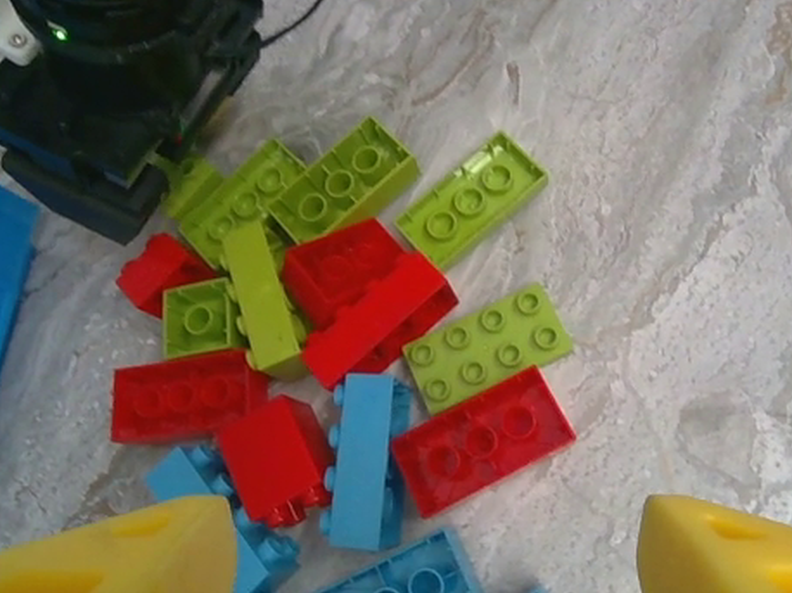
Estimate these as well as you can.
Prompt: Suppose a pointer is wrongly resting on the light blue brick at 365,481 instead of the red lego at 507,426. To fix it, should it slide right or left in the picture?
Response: right

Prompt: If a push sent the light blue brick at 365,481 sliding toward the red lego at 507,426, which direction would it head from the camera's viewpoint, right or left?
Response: right

